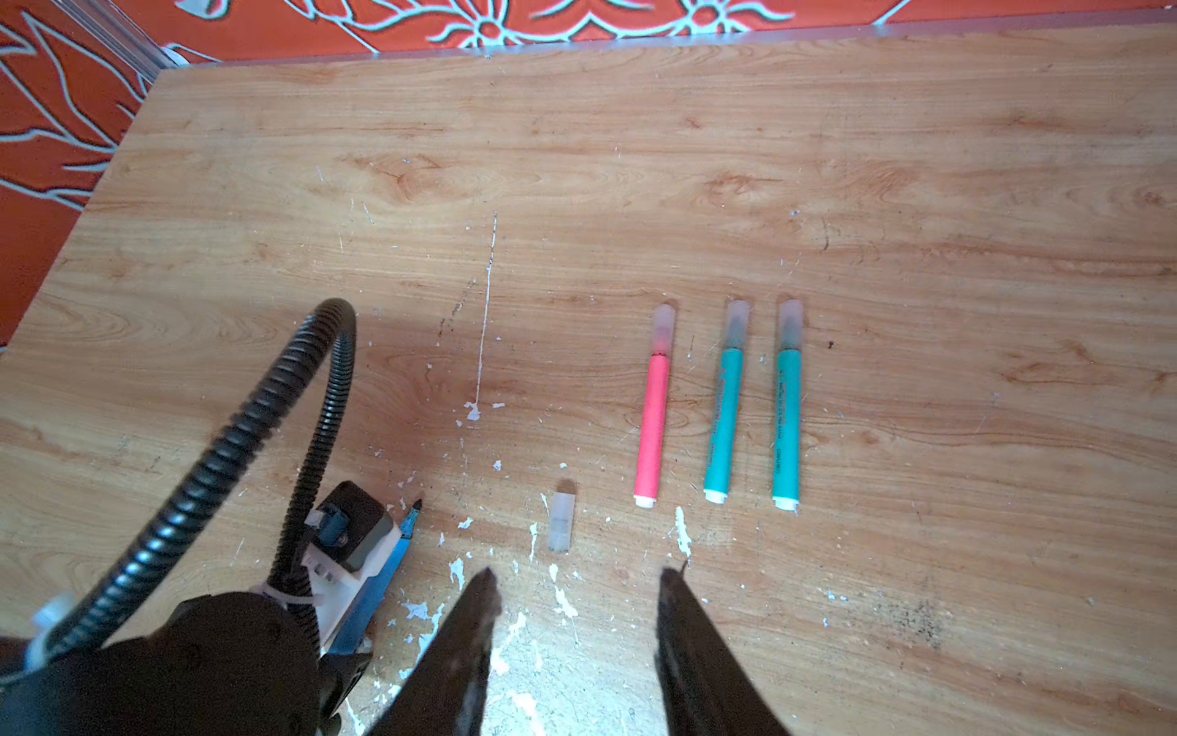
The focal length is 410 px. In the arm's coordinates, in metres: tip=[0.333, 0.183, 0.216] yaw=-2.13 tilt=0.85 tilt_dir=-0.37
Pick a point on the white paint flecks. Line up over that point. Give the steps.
White paint flecks: pixel (572, 610)
Where the gripper would land: (633, 545)
Offset right in the picture: about -0.043 m
Offset up in the picture: about -0.036 m
Picture right, in the arm's axes = (cos(yaw), sin(yaw)) = (cos(-2.13), sin(-2.13)) = (-0.531, -0.848)
Picture up, in the arm's axes = (-sin(yaw), cos(yaw)) = (0.848, -0.531)
Move = offset right * picture right + offset up * picture up = -0.043 * (-0.531, -0.848) + (-0.036) * (0.848, -0.531) = (-0.008, 0.056) m
Target = tip + move = (0.333, 0.183) + (-0.008, 0.056) = (0.325, 0.239) m
Distance to move = sqrt((-0.008)^2 + 0.056^2) = 0.057 m
Lined up before the move (within 0.02 m)? 0.057 >= 0.02, so no
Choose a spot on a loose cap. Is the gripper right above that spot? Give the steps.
Loose cap: pixel (561, 522)
Where the gripper would land: (633, 545)
Offset right in the picture: about -0.047 m
Offset up in the picture: about 0.015 m
Picture right, in the arm's axes = (cos(yaw), sin(yaw)) = (cos(-2.13), sin(-2.13)) = (-0.531, -0.848)
Picture up, in the arm's axes = (-sin(yaw), cos(yaw)) = (0.848, -0.531)
Move = offset right * picture right + offset up * picture up = -0.047 * (-0.531, -0.848) + 0.015 * (0.848, -0.531) = (0.038, 0.032) m
Target = tip + move = (0.333, 0.183) + (0.038, 0.032) = (0.371, 0.215) m
Distance to move = sqrt(0.038^2 + 0.032^2) = 0.050 m
Lined up (within 0.02 m)? 0.050 >= 0.02, so no
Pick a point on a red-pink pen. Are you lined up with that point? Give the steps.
Red-pink pen: pixel (653, 427)
Where the gripper would land: (633, 545)
Offset right in the picture: about 0.019 m
Offset up in the picture: about 0.072 m
Picture right, in the arm's axes = (cos(yaw), sin(yaw)) = (cos(-2.13), sin(-2.13)) = (-0.531, -0.848)
Picture up, in the arm's axes = (-sin(yaw), cos(yaw)) = (0.848, -0.531)
Move = offset right * picture right + offset up * picture up = 0.019 * (-0.531, -0.848) + 0.072 * (0.848, -0.531) = (0.051, -0.054) m
Target = tip + move = (0.333, 0.183) + (0.051, -0.054) = (0.384, 0.129) m
Distance to move = sqrt(0.051^2 + (-0.054)^2) = 0.074 m
Lined up (within 0.02 m)? 0.074 >= 0.02, so no
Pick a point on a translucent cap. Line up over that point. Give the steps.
Translucent cap: pixel (662, 325)
Where the gripper would land: (633, 545)
Offset right in the picture: about 0.031 m
Offset up in the picture: about 0.144 m
Picture right, in the arm's axes = (cos(yaw), sin(yaw)) = (cos(-2.13), sin(-2.13)) = (-0.531, -0.848)
Picture up, in the arm's axes = (-sin(yaw), cos(yaw)) = (0.848, -0.531)
Move = offset right * picture right + offset up * picture up = 0.031 * (-0.531, -0.848) + 0.144 * (0.848, -0.531) = (0.106, -0.103) m
Target = tip + move = (0.333, 0.183) + (0.106, -0.103) = (0.439, 0.080) m
Distance to move = sqrt(0.106^2 + (-0.103)^2) = 0.148 m
Lined up before the move (within 0.02 m)? 0.148 >= 0.02, so no
